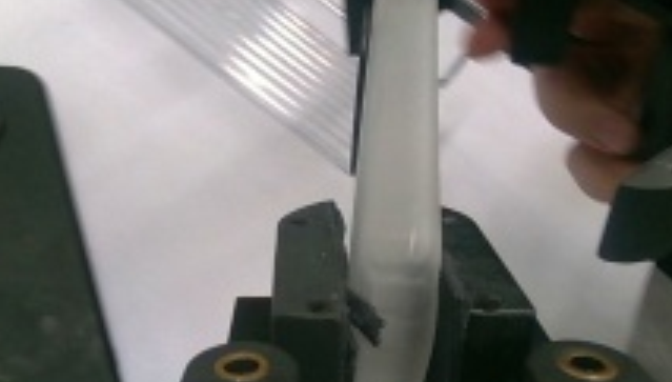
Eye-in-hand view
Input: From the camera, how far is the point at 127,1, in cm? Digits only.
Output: 37.6
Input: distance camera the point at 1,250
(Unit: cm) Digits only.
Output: 23.9
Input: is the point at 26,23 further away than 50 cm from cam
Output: no
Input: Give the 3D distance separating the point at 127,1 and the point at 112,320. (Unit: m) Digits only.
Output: 0.197
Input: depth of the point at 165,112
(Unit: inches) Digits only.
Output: 13.3
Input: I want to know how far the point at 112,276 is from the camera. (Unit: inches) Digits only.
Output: 10.4
